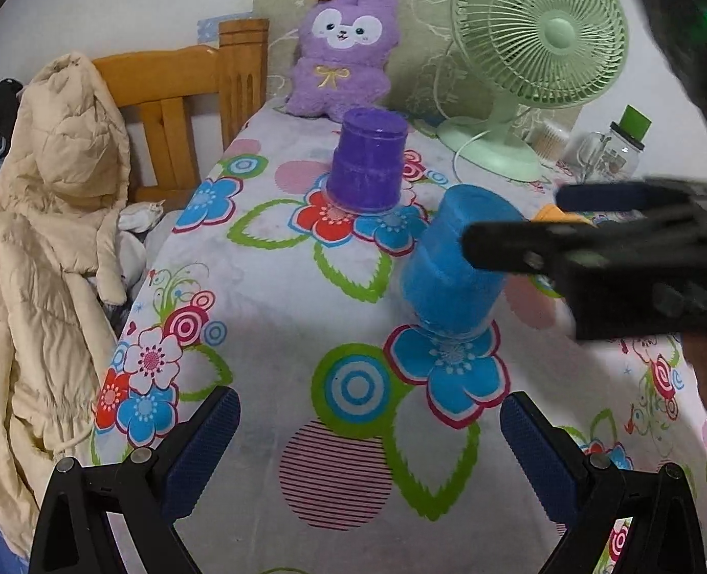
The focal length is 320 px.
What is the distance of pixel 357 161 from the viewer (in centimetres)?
23.2

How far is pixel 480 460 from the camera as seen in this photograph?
0.15 metres

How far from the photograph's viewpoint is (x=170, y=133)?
1.462ft

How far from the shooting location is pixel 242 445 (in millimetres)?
140

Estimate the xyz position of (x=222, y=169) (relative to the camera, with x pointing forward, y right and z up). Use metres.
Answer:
(0.291, -0.136, 0.122)

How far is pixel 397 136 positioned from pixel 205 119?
0.43 metres

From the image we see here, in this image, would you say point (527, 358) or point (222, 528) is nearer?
point (222, 528)

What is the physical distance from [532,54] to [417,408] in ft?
1.13

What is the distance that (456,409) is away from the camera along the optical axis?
0.551 feet

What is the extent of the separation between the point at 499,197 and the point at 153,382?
23.2cm

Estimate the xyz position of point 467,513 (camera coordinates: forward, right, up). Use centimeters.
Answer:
(12.8, 6.0, -12.1)

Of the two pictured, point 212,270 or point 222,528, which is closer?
point 222,528

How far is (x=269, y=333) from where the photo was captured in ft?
0.60

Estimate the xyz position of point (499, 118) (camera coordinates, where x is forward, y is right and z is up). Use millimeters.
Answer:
(366, 204, 242)

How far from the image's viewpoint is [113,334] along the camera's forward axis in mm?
267

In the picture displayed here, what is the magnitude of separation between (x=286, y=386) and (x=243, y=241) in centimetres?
12.0

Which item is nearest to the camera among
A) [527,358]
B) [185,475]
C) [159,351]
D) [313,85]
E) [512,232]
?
[185,475]

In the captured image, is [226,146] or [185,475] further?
[226,146]

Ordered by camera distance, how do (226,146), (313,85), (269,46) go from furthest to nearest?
(226,146), (269,46), (313,85)

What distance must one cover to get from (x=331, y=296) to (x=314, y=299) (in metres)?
0.01

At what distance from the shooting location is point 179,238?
0.22 m

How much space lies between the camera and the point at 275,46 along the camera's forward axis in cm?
37.9

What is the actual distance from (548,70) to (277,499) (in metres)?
0.42
